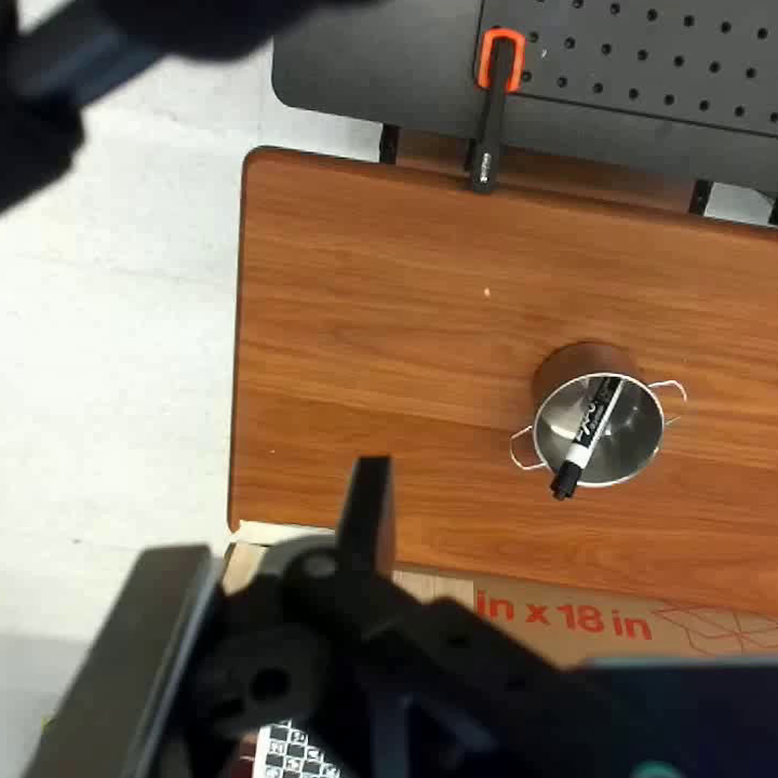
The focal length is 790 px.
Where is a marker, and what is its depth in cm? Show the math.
Pixel: (609, 387)
Edge pixels: (558, 499), (614, 377)
Apparent span = √((614 − 558)² + (499 − 377)²) = 134 px
Real span ≈ 10.6 cm
Depth = focal length × real span ÷ apparent span = 790 × 10.6 ÷ 134 = 62.5 cm
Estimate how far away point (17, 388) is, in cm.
146.1
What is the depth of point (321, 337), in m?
0.63
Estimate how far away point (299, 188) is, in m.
0.58
